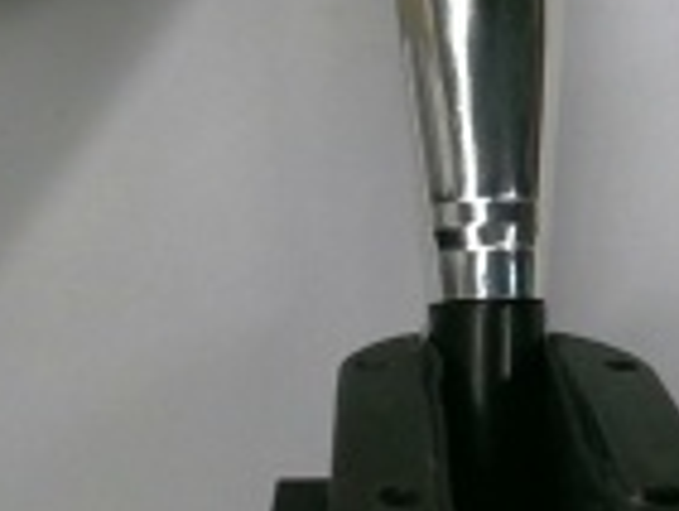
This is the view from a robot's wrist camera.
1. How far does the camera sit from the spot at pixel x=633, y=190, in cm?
about 12.5 cm
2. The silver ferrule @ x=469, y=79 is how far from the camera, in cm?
about 9.5 cm
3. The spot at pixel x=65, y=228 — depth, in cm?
about 13.5 cm
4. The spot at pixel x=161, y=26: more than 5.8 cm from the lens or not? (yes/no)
yes
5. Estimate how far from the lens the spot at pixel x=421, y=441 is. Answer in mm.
about 80 mm
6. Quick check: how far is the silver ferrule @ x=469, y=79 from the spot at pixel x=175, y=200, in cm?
about 5.1 cm
